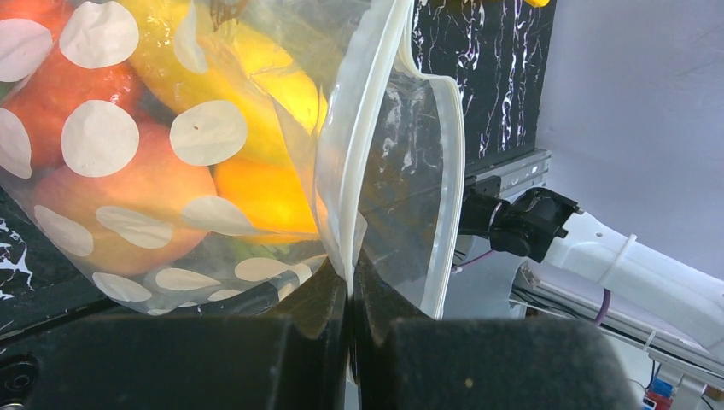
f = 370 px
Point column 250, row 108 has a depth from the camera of 7.1 in.
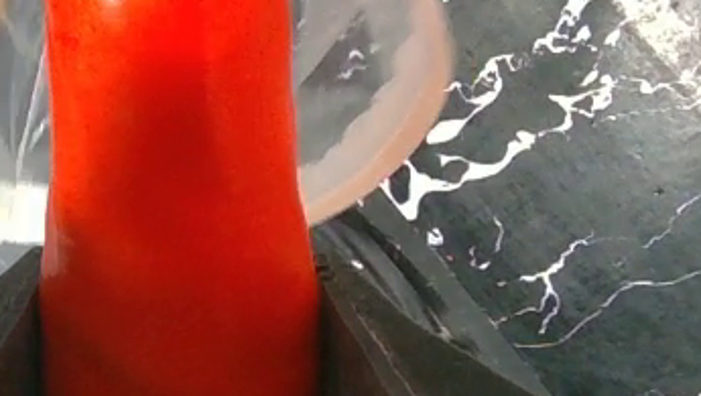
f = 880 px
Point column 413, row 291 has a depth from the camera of 13.6 in.
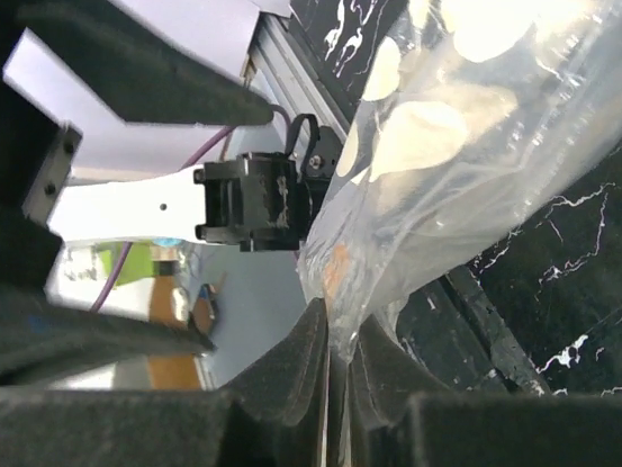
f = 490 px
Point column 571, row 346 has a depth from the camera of 11.4 in.
